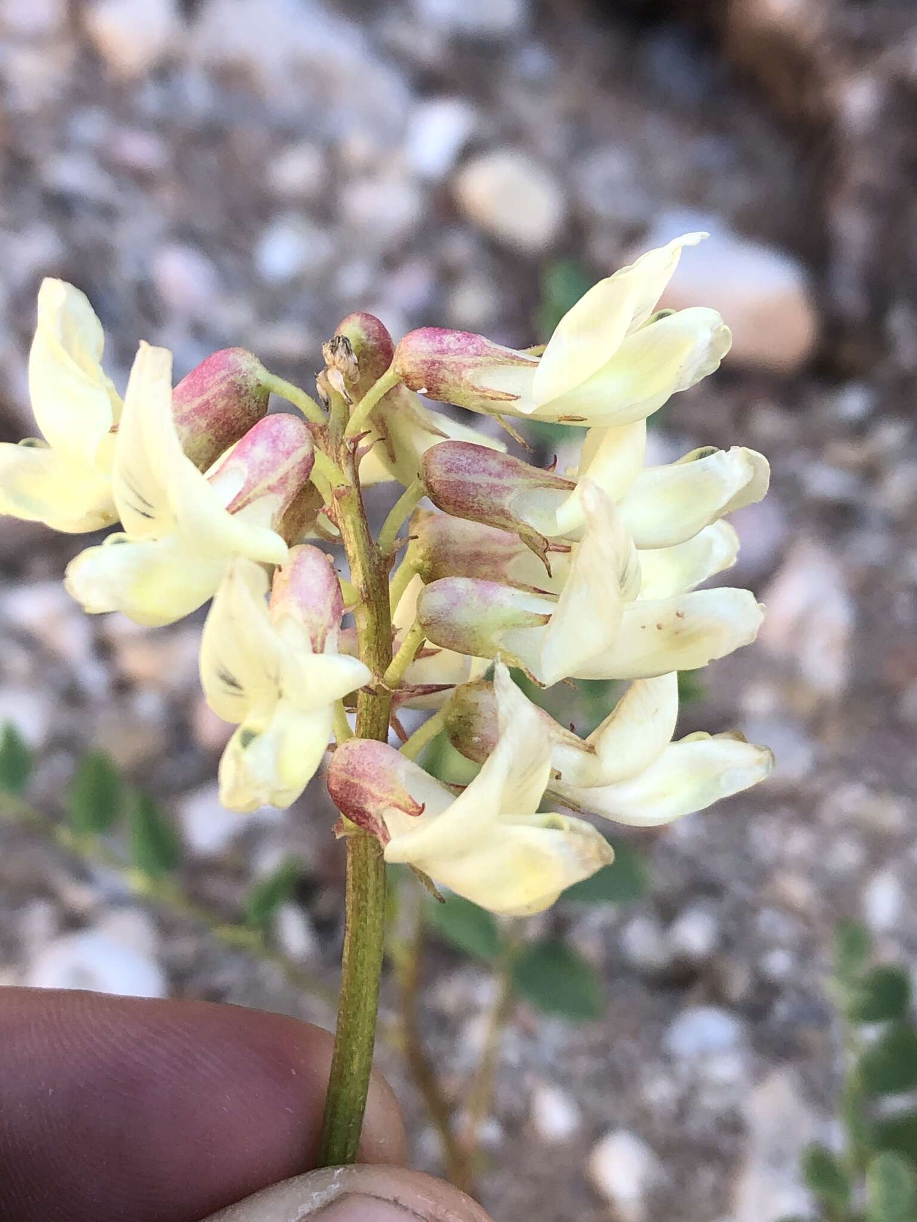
Estimate the actual length of the cream colored flower near 600,606. Measure in inches. Use a full sentence.
=> The true length of the cream colored flower near 600,606, not its pixel size, is 0.7 inches.
In terms of distance to the camera, which is greater: the green leaf near 615,880 or the green stem near 361,845? Use a full sentence.
=> In this photo, of the green leaf near 615,880 and the green stem near 361,845, the more distant one is the green leaf.
What is the true length of the yellowish white petal near 676,781, not its size in pixels in inches? Use a full sentence.
=> Judging from the image, the yellowish white petal near 676,781 is about 0.5 inches long.
